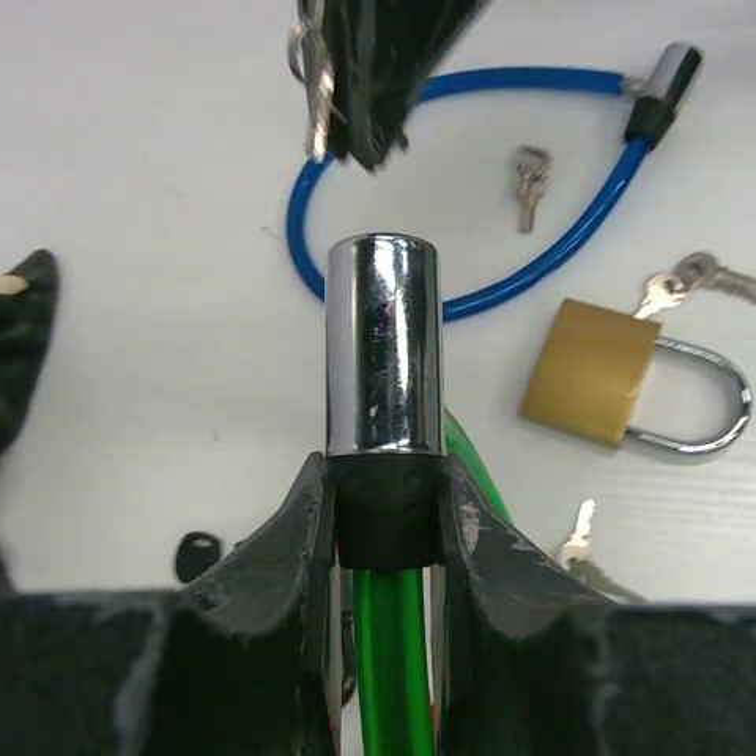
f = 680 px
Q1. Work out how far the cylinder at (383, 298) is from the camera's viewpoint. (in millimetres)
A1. about 119 millimetres

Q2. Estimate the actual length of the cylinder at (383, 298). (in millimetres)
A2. about 39 millimetres

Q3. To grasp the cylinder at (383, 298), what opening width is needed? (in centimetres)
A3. about 2.0 centimetres

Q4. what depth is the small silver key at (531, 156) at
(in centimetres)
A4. about 40.2 centimetres

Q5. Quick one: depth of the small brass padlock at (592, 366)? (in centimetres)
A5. about 33.0 centimetres

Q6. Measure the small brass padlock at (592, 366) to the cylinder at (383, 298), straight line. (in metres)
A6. about 0.232 metres

